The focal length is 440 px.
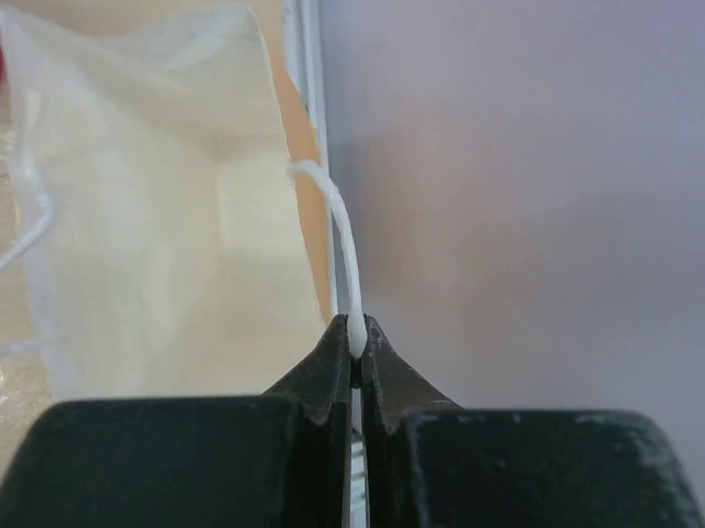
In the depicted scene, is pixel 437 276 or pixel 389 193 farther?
pixel 389 193

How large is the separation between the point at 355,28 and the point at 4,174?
36.7 centimetres

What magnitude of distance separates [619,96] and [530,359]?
0.504ft

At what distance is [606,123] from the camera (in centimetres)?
20.8

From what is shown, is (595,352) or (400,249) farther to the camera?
(400,249)

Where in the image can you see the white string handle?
[348,249]

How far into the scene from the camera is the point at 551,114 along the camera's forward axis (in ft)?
0.778

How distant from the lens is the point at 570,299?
238mm

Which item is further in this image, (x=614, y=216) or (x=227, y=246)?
(x=227, y=246)

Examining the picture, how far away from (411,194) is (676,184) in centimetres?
21.8

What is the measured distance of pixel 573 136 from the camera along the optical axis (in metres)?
0.226

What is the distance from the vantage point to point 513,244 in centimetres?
27.2

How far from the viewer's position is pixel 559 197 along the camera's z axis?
0.238 meters

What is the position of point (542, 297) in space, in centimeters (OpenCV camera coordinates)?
(10.7, 1.6, 25.5)

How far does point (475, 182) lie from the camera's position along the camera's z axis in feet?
0.987

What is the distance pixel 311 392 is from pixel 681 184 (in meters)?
0.188

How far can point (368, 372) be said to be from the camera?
0.307 ft

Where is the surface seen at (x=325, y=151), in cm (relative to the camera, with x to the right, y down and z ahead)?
(-4.4, -14.7, 53.3)
